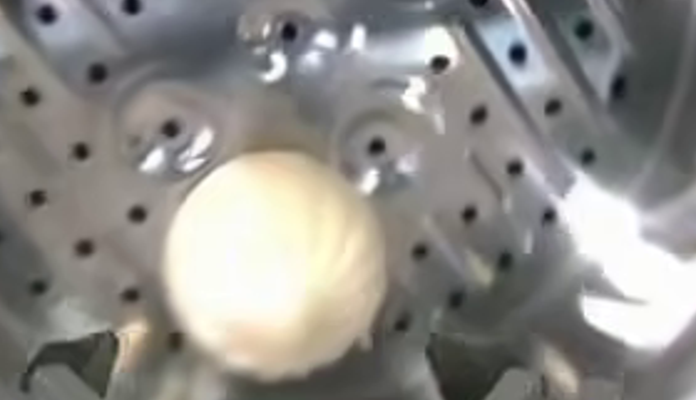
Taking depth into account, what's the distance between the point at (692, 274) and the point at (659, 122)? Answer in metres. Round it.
That's roughly 0.06 m.
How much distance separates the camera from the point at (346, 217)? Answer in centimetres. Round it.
Estimated at 26 cm.
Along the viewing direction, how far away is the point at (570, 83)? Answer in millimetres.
The camera is 290 mm from the point at (570, 83).
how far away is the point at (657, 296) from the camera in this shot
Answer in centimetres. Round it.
The camera is 27 cm from the point at (657, 296).
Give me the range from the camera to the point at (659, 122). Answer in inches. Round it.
Estimated at 12 in.
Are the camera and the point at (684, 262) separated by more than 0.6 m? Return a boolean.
False
